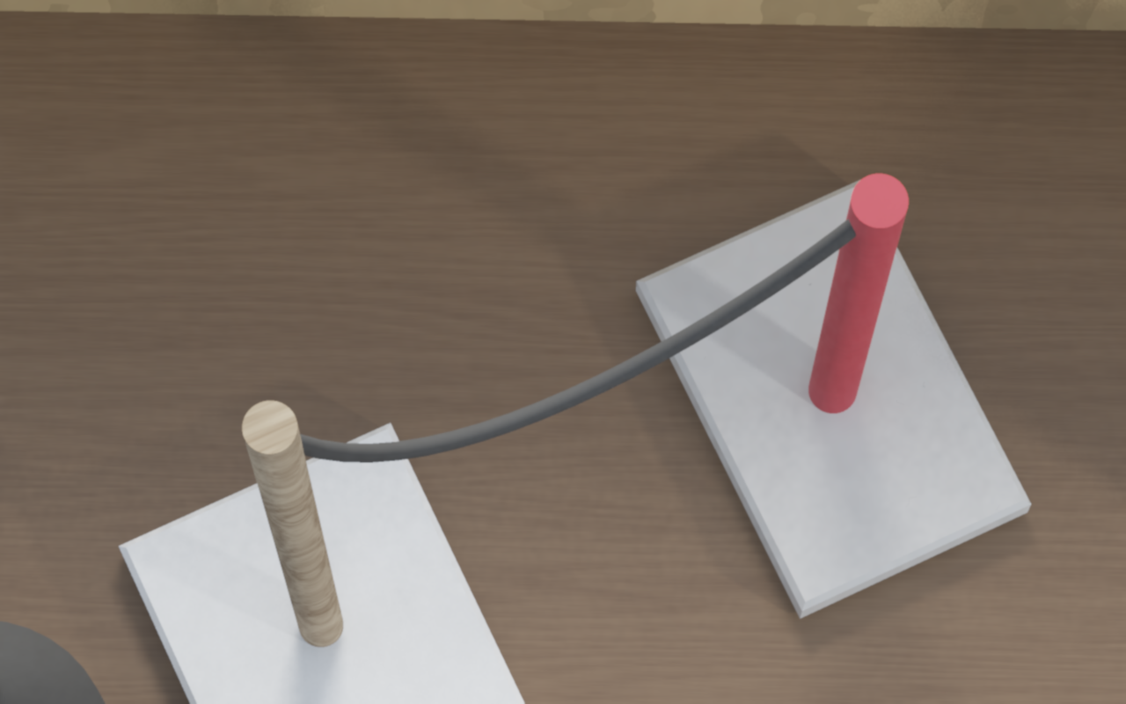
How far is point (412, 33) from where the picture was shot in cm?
135.9

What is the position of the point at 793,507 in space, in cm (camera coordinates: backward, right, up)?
(-129.7, 7.5, -5.1)

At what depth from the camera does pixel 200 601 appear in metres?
1.287

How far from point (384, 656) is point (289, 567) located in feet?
0.370

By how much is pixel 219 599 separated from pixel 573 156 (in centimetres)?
19.5

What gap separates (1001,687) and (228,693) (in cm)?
25.1

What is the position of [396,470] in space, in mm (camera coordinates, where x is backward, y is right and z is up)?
(-1300, -54, -39)

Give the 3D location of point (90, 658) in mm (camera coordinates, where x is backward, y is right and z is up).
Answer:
(-1297, -154, -100)

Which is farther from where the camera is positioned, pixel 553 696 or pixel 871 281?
pixel 553 696

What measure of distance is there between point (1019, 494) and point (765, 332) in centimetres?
9.9

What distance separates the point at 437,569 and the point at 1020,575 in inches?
7.54

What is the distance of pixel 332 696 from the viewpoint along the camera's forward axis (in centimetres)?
127.9

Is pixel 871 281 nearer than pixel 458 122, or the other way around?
pixel 871 281

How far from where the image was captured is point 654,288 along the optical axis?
1.318 meters

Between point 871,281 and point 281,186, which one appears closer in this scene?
point 871,281

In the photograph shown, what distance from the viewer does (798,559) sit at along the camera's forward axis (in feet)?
4.239

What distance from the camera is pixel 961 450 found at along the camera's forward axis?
1.302 m

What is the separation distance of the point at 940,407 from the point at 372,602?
197mm

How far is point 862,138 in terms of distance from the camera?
1348 mm

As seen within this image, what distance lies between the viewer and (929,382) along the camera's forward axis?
4.294 ft

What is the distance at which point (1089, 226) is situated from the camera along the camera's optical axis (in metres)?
1.340
